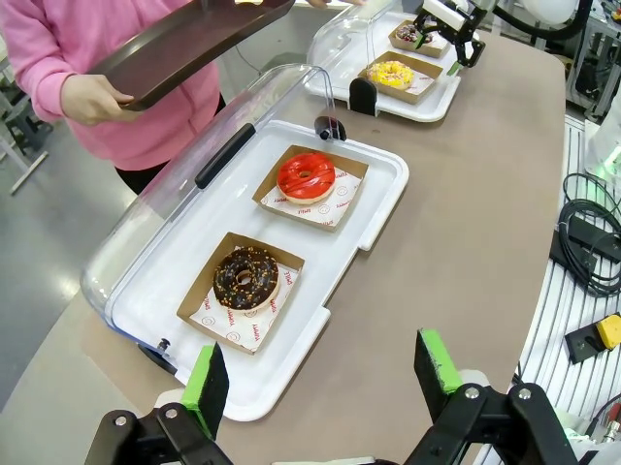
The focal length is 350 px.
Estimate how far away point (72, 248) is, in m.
1.78
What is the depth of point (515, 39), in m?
2.22
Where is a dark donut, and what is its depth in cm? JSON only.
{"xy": [248, 262], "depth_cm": 47.1}
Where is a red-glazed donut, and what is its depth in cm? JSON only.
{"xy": [307, 176], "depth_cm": 54.1}
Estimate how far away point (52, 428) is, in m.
1.19
